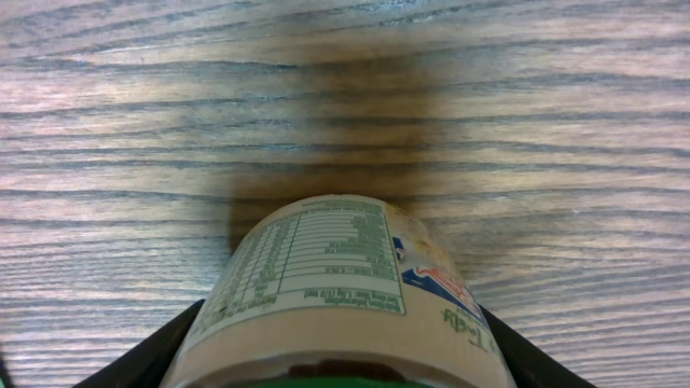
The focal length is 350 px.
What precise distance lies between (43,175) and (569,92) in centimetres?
14.3

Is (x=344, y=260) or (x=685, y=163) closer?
(x=344, y=260)

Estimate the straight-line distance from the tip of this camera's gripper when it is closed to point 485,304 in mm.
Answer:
49

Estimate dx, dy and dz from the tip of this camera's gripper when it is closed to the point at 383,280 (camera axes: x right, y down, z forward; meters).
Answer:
(0.008, -0.018, -0.029)

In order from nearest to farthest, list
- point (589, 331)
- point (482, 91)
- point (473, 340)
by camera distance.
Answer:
1. point (473, 340)
2. point (482, 91)
3. point (589, 331)

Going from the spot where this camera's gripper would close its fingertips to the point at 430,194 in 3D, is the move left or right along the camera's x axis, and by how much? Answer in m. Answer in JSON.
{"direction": "right", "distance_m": 0.025}

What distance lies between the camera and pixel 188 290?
11.1 centimetres

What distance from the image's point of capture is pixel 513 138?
0.092 meters

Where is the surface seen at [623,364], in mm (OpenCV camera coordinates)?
(97, 59, 119)

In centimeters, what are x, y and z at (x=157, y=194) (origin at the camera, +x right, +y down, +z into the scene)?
(-5.2, 0.1, 9.9)

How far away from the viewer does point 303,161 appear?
95 mm

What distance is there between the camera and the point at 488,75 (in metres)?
0.086

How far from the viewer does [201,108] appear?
9.0 centimetres

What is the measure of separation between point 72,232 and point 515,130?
13.0cm

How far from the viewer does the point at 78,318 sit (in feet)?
0.380

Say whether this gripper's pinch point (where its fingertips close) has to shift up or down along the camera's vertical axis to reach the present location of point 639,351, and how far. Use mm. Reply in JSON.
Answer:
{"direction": "down", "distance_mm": 19}

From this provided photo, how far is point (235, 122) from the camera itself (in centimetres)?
9.1

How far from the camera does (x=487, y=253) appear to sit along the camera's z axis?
104 millimetres

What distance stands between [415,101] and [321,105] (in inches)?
0.94

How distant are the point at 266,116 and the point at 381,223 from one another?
0.040 metres

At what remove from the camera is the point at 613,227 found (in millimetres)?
101

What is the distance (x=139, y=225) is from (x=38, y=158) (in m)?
0.032

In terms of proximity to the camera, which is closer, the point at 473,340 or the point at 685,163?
the point at 473,340

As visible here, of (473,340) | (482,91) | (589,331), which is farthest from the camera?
(589,331)

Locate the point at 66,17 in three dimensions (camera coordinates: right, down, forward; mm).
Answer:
(-66, -42, 83)
